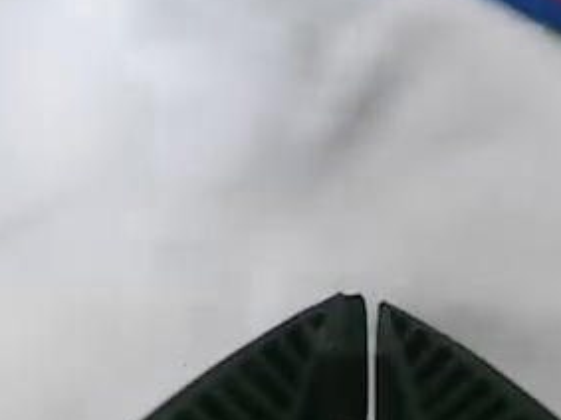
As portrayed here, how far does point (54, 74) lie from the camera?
5.71 inches

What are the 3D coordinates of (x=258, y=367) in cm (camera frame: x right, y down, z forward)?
(-0.3, 2.0, 11.5)

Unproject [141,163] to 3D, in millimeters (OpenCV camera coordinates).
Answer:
(-22, -7, 148)

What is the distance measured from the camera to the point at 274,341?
0.391 feet

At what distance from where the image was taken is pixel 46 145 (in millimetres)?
146

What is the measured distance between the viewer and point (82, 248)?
14.9cm

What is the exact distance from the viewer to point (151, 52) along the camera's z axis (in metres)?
0.14

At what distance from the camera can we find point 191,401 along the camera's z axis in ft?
0.35

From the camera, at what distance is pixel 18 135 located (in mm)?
145

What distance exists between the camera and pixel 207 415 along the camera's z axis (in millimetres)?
106

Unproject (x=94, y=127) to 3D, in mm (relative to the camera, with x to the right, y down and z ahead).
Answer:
(-29, -13, 147)

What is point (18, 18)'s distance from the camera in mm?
143
